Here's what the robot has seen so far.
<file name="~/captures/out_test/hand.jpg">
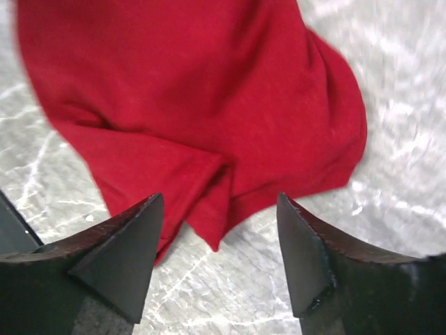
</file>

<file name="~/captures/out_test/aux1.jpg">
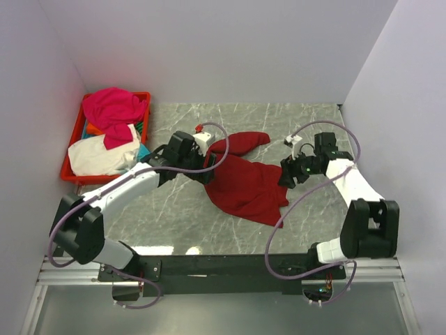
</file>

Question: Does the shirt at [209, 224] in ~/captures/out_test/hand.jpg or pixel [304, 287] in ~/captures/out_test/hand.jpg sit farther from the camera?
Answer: That would be the shirt at [209, 224] in ~/captures/out_test/hand.jpg.

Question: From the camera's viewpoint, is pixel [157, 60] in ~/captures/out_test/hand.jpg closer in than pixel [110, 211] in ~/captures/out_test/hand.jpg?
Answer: yes

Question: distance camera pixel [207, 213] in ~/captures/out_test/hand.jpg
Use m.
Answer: 0.222m, roughly.

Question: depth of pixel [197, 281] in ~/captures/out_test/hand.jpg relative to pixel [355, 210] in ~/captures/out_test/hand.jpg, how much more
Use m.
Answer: Roughly 0.046m farther from the camera.

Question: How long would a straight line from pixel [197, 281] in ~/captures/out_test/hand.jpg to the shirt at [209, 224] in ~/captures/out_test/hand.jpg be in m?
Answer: Straight line: 0.080m.

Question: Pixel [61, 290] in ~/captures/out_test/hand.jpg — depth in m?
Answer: That's 0.060m.

